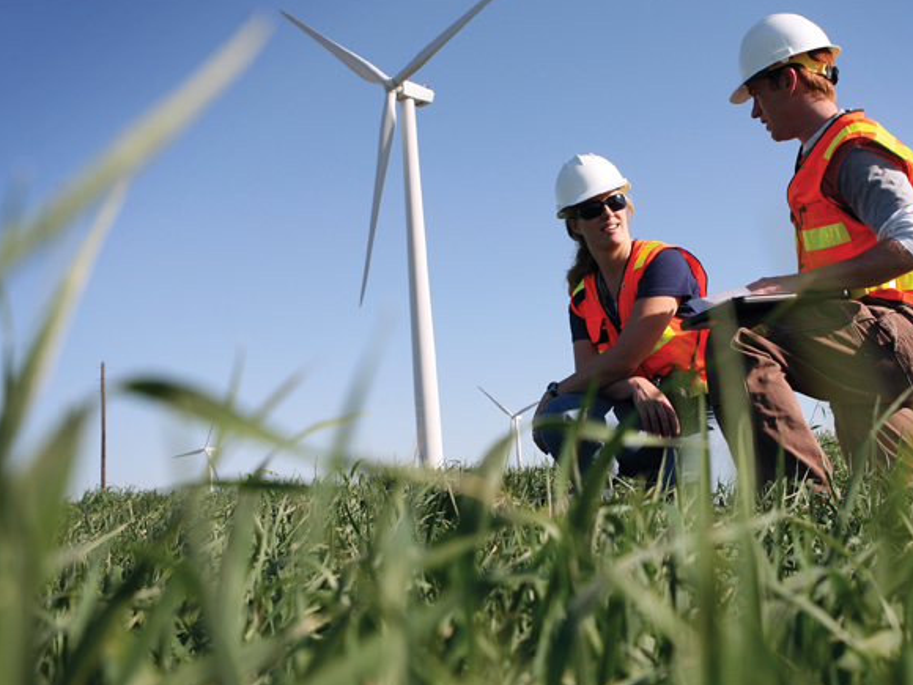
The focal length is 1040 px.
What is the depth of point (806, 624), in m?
1.009
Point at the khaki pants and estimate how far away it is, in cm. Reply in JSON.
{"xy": [831, 373], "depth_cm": 258.2}
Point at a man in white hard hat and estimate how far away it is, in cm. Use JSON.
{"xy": [835, 279], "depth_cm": 238.4}
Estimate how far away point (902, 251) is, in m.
2.304
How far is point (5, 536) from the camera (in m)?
0.753
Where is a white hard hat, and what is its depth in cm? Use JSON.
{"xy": [776, 46], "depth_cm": 284.0}
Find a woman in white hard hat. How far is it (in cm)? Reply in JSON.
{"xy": [625, 323], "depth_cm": 317.1}
